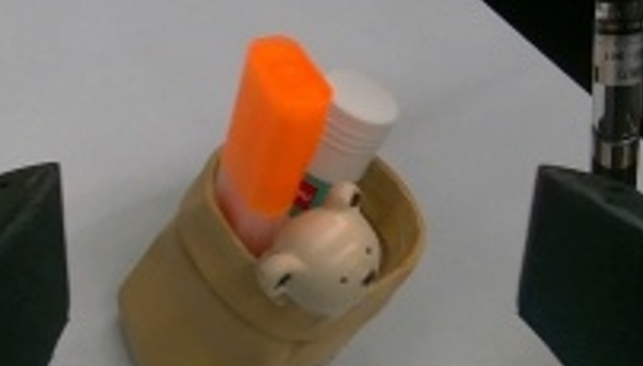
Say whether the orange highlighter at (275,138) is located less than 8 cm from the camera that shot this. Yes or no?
no

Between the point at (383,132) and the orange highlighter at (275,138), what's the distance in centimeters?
approx. 5.5 cm

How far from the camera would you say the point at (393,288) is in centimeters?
approx. 21.1 cm

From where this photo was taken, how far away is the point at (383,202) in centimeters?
approx. 23.9 cm

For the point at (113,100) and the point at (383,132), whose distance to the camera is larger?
the point at (113,100)

